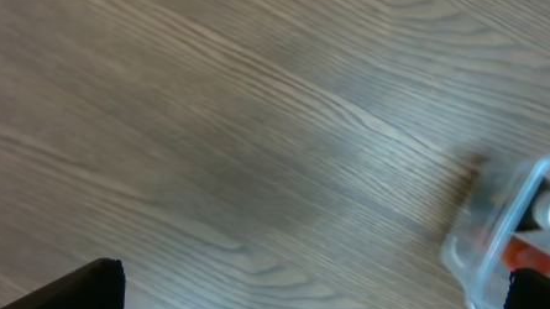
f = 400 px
From where this photo was taken, how far away is the spot at (249, 62)? -> About 36.8 cm
How much distance lies between the spot at (51, 16) and the spot at (17, 94), point to point? -> About 7.7 cm
Find the real distance, not the image one, between the spot at (168, 189) and the spot at (471, 143). -> About 28.3 cm
Tell me the distance between the spot at (82, 163) and the spot at (188, 48). -> About 14.3 cm
The spot at (168, 189) is less than 20 cm from camera, true? -> No
Give the depth of the spot at (17, 94) relative to the camera. -> About 38.5 cm
